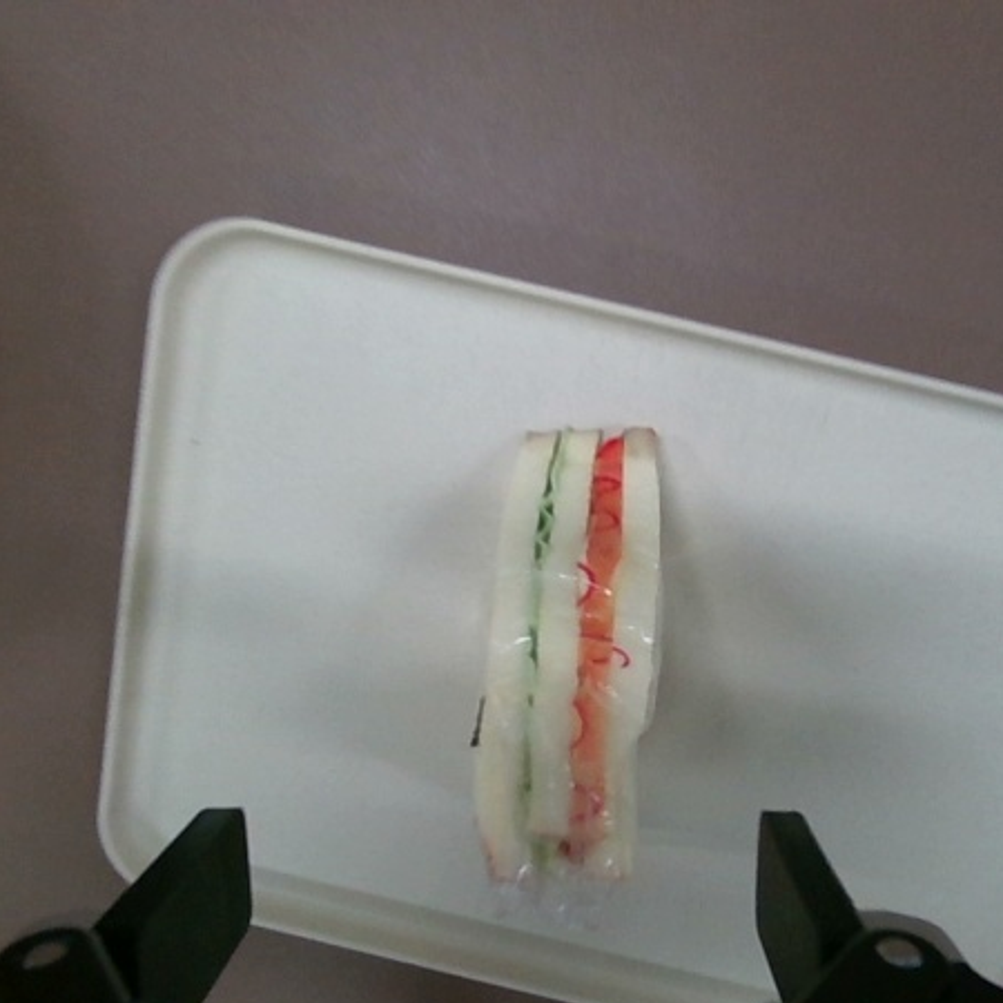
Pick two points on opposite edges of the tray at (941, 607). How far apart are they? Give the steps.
Actual size ≈ 26.7 cm
Edge pixels: (562, 999), (721, 331)
Apparent size = √((721 − 562)² + (999 − 331)²) = 687 px
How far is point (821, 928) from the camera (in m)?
0.113
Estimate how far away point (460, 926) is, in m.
0.349
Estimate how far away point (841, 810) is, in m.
0.327
